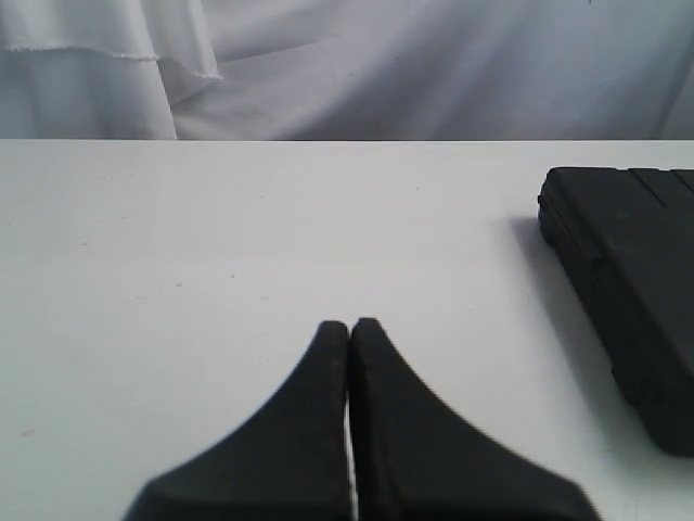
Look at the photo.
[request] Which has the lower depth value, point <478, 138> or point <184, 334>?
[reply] Point <184, 334>
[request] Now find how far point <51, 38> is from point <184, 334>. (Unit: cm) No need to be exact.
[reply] 58 centimeters
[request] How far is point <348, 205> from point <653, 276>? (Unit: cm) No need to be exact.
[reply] 28 centimeters
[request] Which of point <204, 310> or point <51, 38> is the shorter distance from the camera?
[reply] Point <204, 310>
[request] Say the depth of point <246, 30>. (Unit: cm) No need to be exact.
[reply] 82 centimeters
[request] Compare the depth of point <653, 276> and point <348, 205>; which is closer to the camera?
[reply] Point <653, 276>
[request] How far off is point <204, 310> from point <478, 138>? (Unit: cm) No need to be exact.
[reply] 65 centimeters
